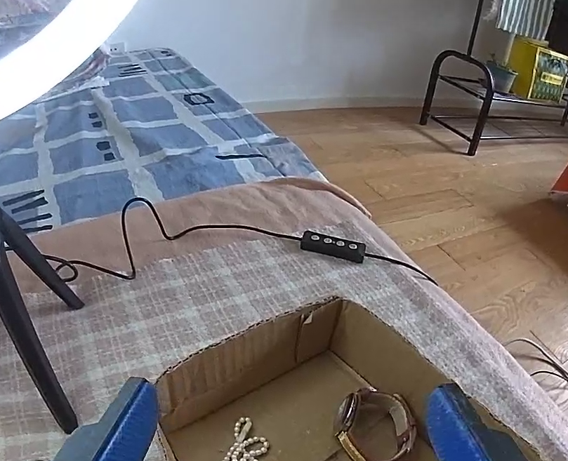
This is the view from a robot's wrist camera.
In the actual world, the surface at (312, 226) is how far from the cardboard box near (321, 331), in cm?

20.1 centimetres

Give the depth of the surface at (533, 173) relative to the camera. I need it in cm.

161.8 centimetres

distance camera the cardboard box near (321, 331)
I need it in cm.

32.7 centimetres

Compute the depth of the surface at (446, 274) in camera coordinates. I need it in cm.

99.4 centimetres

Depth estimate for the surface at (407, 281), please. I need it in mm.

436 millimetres

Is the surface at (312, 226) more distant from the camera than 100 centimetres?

No

